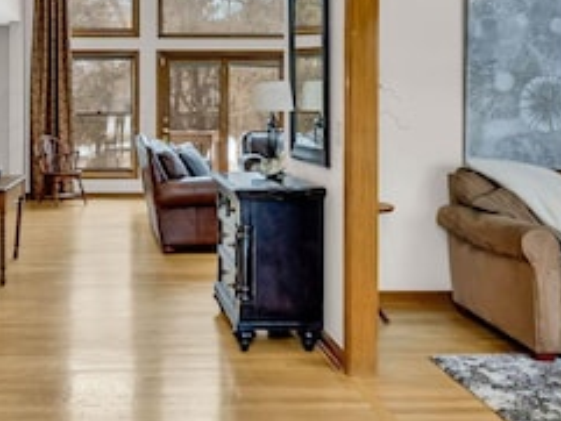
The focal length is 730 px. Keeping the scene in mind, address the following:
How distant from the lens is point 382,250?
4792 mm

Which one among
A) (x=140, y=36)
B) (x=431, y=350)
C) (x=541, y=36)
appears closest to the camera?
(x=431, y=350)

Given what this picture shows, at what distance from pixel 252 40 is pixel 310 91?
599 centimetres

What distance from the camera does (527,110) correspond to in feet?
15.9

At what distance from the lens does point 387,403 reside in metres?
3.33

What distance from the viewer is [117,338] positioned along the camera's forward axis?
390cm

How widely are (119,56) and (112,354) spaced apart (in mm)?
6534

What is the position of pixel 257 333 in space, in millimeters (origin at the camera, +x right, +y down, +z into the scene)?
(-147, 636, 4047)

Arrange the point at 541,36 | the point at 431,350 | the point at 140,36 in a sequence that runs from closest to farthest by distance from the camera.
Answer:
the point at 431,350 → the point at 541,36 → the point at 140,36

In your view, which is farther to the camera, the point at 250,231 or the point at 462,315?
the point at 462,315

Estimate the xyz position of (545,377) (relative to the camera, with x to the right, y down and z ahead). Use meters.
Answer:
(1.14, 0.72, 3.72)

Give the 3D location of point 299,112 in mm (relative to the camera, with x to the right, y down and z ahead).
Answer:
(94, -572, 4293)

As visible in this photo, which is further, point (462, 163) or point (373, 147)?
point (462, 163)

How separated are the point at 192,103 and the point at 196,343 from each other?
6223 millimetres

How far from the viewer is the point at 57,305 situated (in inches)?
173

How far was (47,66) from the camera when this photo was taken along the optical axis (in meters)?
8.88

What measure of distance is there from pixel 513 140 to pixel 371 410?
2.27 metres

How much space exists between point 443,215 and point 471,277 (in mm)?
427

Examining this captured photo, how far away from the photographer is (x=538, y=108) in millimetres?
4836

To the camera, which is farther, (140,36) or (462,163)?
(140,36)

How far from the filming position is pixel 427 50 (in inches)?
184

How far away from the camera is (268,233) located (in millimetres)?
3825

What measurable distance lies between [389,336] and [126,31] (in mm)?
6496
